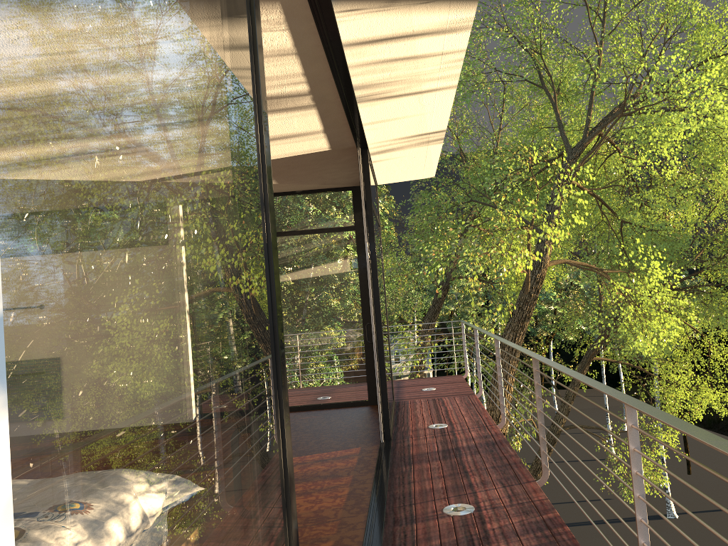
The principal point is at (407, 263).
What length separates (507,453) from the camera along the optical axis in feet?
14.9

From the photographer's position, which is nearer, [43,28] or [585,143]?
[43,28]

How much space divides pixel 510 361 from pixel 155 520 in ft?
31.6

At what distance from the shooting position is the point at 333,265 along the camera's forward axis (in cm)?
714

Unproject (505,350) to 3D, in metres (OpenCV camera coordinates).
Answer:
(1.55, 1.37, 9.97)

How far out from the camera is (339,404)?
7.06m

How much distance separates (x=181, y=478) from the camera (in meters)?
0.59

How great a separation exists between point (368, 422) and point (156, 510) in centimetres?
573

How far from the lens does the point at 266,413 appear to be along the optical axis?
948mm

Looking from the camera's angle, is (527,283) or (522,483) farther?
(527,283)

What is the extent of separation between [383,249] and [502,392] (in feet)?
43.4

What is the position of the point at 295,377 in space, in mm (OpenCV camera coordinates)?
(-1270, 1279, 7079)

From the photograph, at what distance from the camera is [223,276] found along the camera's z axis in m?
0.78

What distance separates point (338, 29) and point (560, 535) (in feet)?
8.65

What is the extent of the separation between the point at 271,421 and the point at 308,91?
306 centimetres

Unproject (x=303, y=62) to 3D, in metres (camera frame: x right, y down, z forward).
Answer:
(-0.55, -1.05, 3.30)

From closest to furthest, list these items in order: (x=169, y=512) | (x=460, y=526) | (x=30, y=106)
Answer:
(x=30, y=106), (x=169, y=512), (x=460, y=526)

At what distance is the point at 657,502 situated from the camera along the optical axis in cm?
3168

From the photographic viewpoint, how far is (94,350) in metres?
0.45

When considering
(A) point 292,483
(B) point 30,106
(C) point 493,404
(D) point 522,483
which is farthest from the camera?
(C) point 493,404

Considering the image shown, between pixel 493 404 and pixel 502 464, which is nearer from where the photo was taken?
pixel 502 464

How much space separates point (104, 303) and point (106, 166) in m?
0.11

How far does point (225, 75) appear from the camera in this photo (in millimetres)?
874
